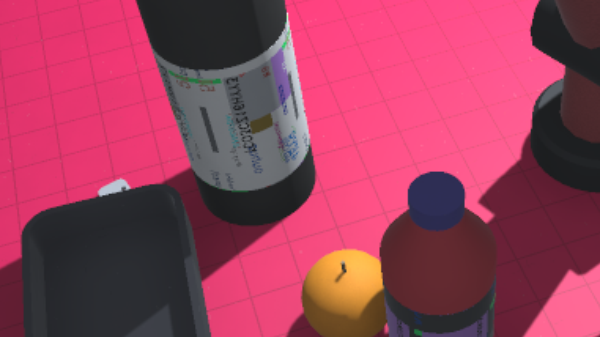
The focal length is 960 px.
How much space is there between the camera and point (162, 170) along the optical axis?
75.5cm

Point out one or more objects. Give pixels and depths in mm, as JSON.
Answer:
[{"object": "tray", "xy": [114, 318], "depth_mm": 667}, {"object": "bottle", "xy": [214, 14], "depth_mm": 561}]

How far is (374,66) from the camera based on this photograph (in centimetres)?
80.2

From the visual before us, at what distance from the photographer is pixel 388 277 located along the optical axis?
526mm

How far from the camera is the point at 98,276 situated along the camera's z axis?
0.69 m

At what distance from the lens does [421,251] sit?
506mm

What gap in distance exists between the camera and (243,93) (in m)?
0.61

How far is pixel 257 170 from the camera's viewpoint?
663 millimetres

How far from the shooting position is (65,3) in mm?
905
